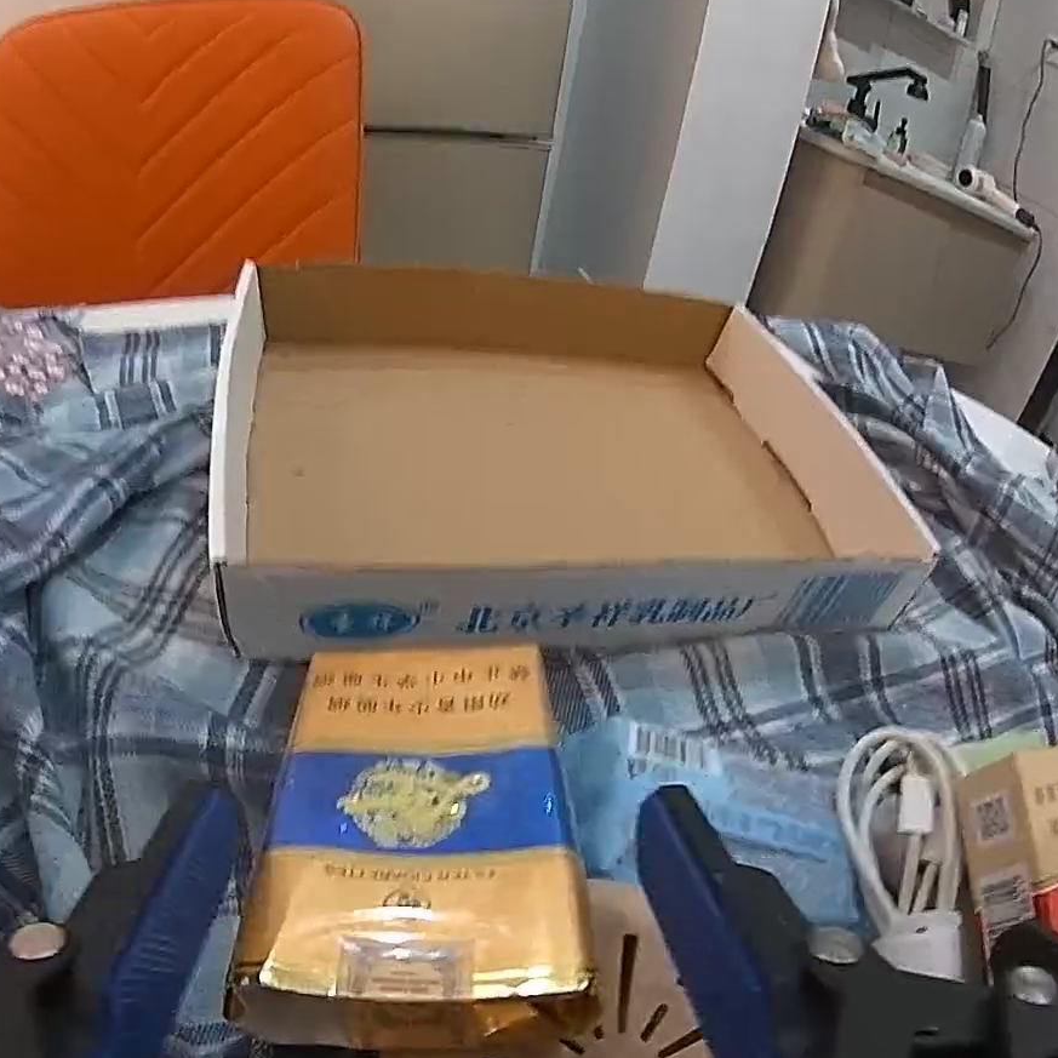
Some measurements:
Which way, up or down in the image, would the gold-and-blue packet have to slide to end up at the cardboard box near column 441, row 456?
Up
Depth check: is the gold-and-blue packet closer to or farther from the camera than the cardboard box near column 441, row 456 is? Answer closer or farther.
Closer
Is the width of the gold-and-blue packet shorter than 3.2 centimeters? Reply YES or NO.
NO
